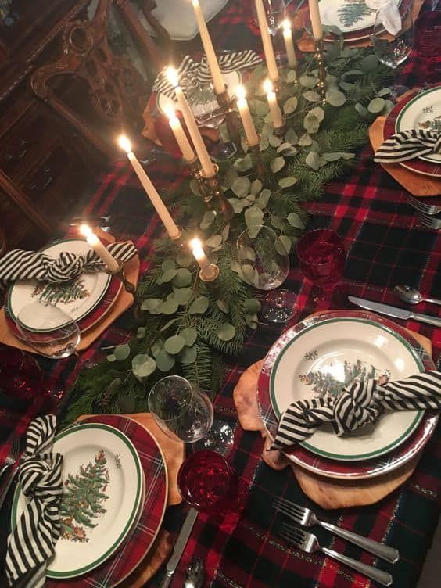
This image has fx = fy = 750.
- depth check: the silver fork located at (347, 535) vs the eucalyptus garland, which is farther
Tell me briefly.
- the eucalyptus garland
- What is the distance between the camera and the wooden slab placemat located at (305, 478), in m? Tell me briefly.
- Roughly 1.15 meters from the viewpoint.
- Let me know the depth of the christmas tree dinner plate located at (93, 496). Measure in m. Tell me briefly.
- About 1.22 meters.
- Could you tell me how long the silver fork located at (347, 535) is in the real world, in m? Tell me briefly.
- around 0.20 meters
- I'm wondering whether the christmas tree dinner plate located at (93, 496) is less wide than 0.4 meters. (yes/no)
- yes
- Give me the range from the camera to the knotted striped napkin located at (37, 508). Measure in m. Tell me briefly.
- 1.22 meters or so.
